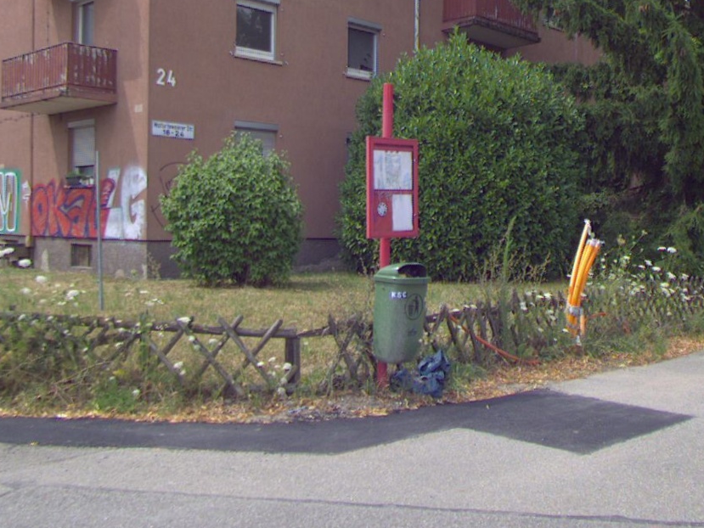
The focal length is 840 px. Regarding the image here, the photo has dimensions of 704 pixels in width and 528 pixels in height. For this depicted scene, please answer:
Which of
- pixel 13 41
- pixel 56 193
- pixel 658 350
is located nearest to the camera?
pixel 658 350

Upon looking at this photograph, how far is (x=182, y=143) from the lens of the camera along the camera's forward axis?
17.2 metres

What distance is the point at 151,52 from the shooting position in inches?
655

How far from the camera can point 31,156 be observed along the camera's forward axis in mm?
20344

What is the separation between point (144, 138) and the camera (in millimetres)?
16808

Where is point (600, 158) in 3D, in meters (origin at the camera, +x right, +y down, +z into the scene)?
(5.80, -2.37, 19.38)

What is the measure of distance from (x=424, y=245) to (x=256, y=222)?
3.85m

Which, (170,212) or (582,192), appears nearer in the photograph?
(170,212)

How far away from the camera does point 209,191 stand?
45.3 feet

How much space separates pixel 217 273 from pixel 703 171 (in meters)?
10.2

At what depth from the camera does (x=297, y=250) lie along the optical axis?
48.9 ft

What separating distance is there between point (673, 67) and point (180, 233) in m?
10.1

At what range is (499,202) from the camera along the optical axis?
1579 cm

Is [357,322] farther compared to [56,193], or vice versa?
[56,193]

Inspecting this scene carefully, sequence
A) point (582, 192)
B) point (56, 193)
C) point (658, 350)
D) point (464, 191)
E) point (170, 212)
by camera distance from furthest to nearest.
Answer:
1. point (56, 193)
2. point (582, 192)
3. point (464, 191)
4. point (170, 212)
5. point (658, 350)

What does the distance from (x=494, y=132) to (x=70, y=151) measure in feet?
31.5

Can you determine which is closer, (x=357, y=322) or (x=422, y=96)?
(x=357, y=322)

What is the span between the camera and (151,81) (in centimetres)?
1668

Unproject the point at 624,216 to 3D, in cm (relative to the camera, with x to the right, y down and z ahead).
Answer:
(590, -98, 1809)

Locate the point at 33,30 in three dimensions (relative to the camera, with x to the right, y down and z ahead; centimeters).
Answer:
(-766, -540, 2017)

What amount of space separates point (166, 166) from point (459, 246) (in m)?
6.08

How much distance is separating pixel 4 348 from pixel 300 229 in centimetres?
823

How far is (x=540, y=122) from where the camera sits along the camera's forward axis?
16230 millimetres
